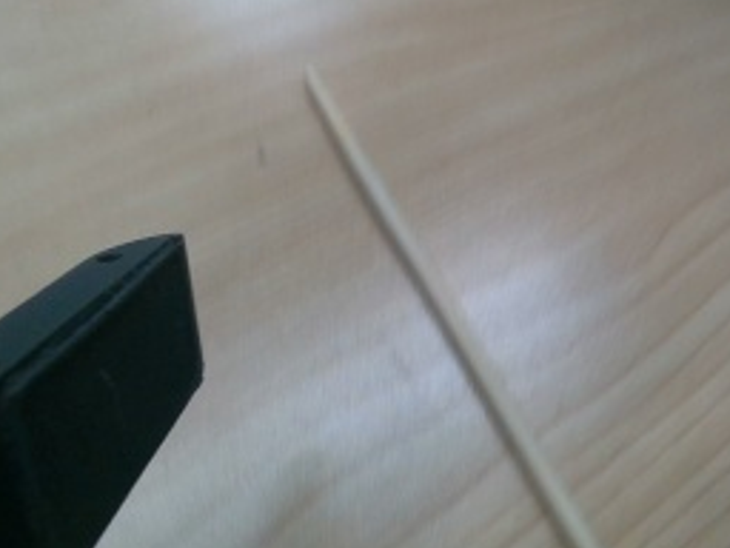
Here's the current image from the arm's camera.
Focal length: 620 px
Taking depth into account, the wooden stick near (449, 323) and pixel (685, 55) are 130 millimeters apart.
Weighing pixel (386, 27) against the wooden stick near (449, 323) for camera distance, the nearer is the wooden stick near (449, 323).
Pixel (220, 258) appears at a camera distance of 175 millimeters.
From the lens, pixel (514, 306) is about 163 millimeters away.
Of pixel (685, 55) and pixel (660, 478), the more distant from the viewpoint is pixel (685, 55).
The camera sees pixel (374, 198) at a depth of 181 millimeters.
Pixel (406, 175) is at a depth of 184 millimeters.
